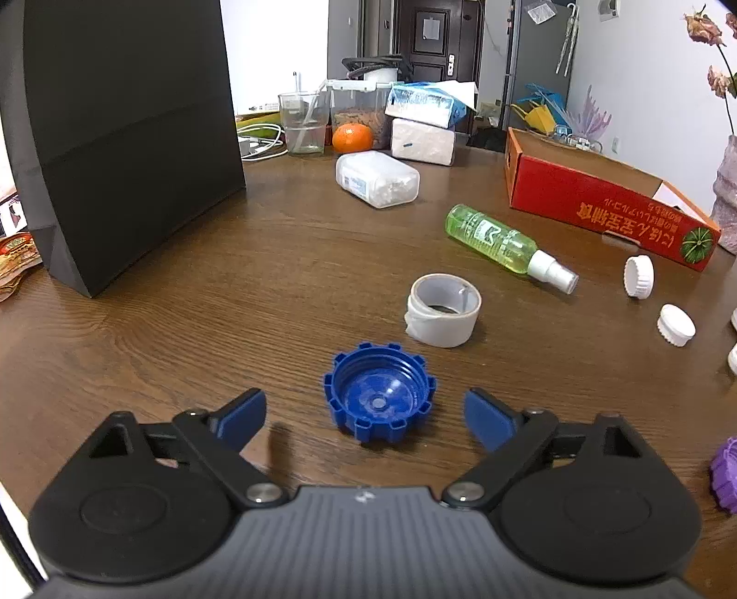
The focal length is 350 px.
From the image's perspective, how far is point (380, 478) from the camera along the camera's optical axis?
145 mm

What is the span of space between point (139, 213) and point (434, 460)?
1.052 feet

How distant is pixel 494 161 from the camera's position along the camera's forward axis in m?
0.571

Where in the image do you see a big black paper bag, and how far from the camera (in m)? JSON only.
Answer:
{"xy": [128, 133], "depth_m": 0.230}

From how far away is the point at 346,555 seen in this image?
4.3cm

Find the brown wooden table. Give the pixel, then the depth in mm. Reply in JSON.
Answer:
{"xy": [183, 323], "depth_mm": 222}

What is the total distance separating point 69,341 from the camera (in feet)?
0.646

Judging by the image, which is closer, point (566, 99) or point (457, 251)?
point (457, 251)

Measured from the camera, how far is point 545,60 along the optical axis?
7.023 feet

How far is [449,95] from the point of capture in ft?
1.473

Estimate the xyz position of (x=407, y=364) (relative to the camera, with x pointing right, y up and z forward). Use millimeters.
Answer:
(20, -34, 179)

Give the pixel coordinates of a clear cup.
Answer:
(303, 123)

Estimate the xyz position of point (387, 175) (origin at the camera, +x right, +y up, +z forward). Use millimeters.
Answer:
(20, 136, 361)

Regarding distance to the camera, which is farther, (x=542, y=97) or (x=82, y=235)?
(x=542, y=97)

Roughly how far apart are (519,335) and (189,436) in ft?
0.690

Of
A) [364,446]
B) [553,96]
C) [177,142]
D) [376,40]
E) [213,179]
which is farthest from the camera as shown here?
[376,40]

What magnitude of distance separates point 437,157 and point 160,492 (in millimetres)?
550

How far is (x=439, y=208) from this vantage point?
376 millimetres

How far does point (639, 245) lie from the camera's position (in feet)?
1.143

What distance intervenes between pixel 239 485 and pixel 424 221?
0.322 m
